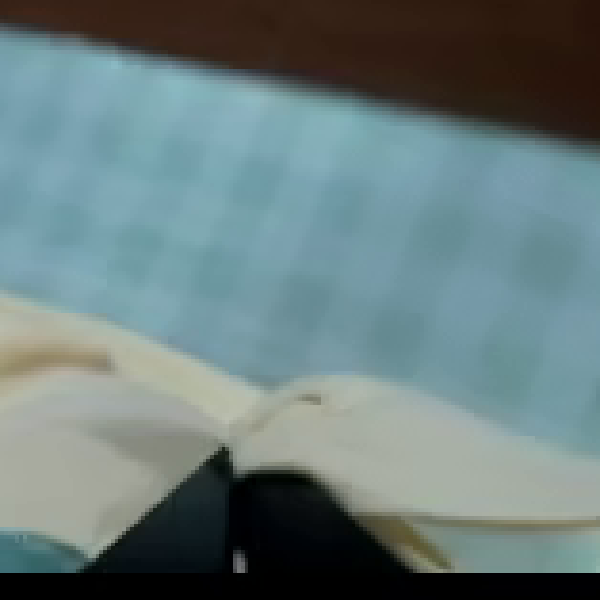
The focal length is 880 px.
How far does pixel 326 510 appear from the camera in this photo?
0.157 meters

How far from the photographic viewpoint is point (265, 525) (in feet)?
0.522

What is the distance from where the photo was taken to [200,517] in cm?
15.1

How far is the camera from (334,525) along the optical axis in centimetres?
14.9
